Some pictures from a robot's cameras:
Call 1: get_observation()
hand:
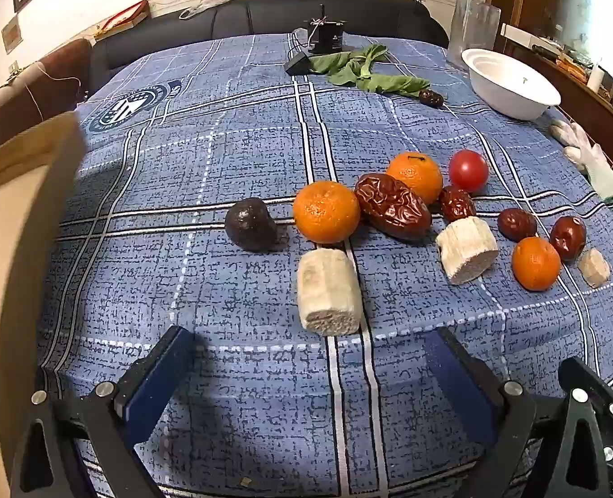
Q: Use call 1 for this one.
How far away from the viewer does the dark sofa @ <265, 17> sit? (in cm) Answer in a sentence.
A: From the lens, the dark sofa @ <265, 17> is about 86.5 cm away.
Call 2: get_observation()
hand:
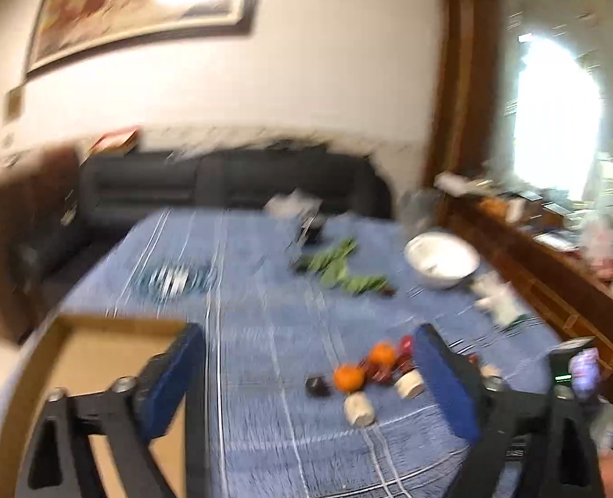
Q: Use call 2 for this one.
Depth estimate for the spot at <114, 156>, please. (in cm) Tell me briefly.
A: The spot at <114, 156> sits 124.0 cm from the camera.
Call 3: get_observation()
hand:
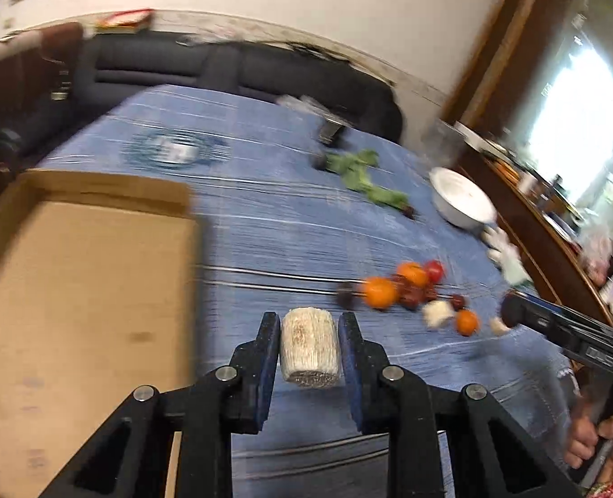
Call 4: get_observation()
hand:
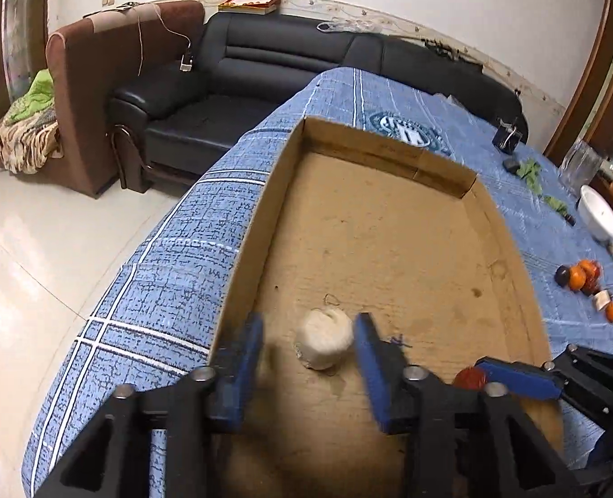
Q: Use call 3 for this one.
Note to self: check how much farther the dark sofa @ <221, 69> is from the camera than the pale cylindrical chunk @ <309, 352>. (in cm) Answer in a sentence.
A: Compared with the pale cylindrical chunk @ <309, 352>, the dark sofa @ <221, 69> is farther from the lens by 92.7 cm.
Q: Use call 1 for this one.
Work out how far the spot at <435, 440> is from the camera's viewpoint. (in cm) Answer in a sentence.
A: The camera is separated from the spot at <435, 440> by 8.3 cm.
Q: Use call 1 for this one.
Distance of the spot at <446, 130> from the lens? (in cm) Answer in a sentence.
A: The z-distance from the camera to the spot at <446, 130> is 20.3 cm.
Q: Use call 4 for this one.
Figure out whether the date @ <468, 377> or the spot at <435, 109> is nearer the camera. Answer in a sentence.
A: Between the date @ <468, 377> and the spot at <435, 109>, the nearer to the camera turns out to be the date @ <468, 377>.
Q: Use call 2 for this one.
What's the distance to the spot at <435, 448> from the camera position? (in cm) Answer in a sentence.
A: Along the camera's viewing axis, the spot at <435, 448> is 20.9 cm out.
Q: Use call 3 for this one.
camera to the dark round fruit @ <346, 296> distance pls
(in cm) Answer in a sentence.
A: The depth at the dark round fruit @ <346, 296> is 24.2 cm.
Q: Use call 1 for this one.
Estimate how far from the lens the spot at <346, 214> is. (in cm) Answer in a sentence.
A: Measured from the camera, the spot at <346, 214> is 12.7 cm away.
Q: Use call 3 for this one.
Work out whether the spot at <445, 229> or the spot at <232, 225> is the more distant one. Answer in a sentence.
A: Checking the spot at <445, 229> against the spot at <232, 225>, the farther from the camera turns out to be the spot at <445, 229>.
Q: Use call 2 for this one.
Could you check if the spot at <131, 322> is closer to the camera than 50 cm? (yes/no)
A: Yes
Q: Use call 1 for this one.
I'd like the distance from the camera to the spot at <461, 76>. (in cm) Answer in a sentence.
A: The spot at <461, 76> lies at roughly 31.6 cm from the camera.
